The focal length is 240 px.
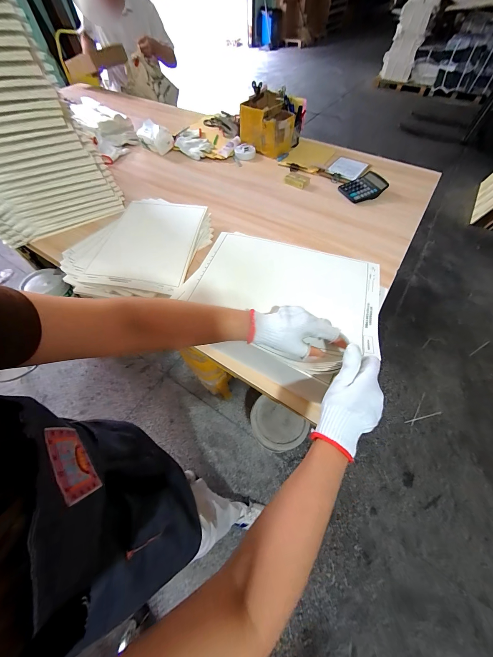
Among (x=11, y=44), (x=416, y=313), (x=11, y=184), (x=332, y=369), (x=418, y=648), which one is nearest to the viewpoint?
(x=332, y=369)

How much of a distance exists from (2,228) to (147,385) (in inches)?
36.71

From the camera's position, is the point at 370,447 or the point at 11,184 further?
the point at 370,447

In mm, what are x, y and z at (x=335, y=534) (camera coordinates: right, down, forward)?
(369, 859, 1006)

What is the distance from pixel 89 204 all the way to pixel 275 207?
0.634m

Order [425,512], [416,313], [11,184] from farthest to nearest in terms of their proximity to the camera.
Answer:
[416,313] → [425,512] → [11,184]

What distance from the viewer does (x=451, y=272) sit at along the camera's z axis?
1766 mm

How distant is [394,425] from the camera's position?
120.9cm

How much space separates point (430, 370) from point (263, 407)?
3.346 feet

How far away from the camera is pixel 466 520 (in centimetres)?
101.5

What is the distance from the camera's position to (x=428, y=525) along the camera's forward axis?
101.1 centimetres

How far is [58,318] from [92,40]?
8.223 feet

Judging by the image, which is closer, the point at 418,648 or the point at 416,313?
the point at 418,648

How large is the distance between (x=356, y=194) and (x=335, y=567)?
4.728ft

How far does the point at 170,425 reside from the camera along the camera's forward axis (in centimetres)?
127.2

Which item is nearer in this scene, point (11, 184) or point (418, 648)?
point (11, 184)

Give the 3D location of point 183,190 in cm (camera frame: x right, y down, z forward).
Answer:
(-25.4, -55.6, 97.3)

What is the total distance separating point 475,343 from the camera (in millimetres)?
1463

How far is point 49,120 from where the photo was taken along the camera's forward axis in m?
0.626

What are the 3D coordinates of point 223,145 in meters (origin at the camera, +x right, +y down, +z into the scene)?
(-0.102, -0.824, 1.089)

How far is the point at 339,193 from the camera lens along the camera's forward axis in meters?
0.929

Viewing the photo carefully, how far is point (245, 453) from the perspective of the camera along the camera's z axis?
3.892 ft

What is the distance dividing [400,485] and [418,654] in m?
0.496
